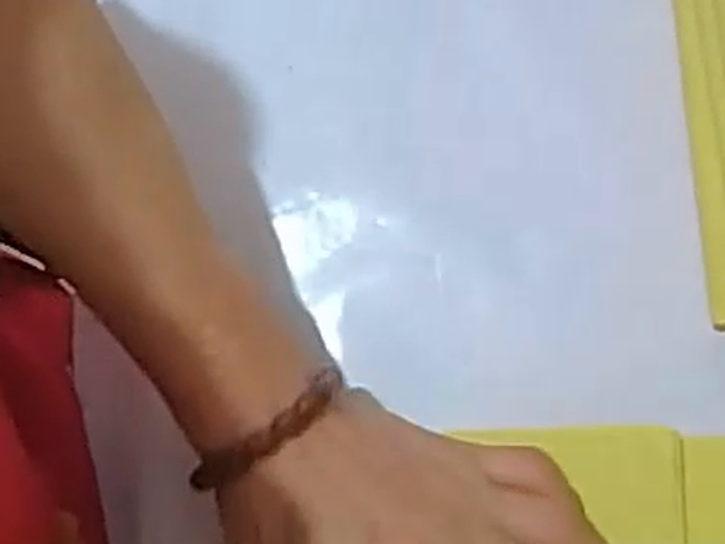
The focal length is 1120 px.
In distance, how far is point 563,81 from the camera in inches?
17.61

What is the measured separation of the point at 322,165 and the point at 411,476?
0.483ft

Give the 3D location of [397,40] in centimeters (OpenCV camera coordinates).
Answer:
(1.4, -9.5, 46.0)

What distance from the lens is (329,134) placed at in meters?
0.455

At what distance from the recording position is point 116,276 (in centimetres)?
34.0

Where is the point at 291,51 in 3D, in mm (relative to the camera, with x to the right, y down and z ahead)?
(-29, -91, 466)

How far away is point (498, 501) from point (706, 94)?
0.165 metres

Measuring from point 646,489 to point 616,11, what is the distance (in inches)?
7.60

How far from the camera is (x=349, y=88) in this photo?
459 millimetres

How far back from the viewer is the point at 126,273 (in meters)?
0.338

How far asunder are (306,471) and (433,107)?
174mm

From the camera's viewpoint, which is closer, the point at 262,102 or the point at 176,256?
the point at 176,256

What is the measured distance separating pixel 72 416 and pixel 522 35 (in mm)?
228

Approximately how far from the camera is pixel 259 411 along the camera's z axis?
34.5cm

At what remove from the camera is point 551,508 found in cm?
35.8

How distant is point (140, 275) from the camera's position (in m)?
0.337

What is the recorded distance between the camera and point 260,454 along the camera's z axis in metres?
0.342

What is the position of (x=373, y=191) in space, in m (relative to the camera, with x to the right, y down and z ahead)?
(0.005, -0.032, 0.443)

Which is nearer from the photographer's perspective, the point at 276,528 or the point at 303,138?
the point at 276,528

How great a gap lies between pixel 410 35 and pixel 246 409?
18.8cm
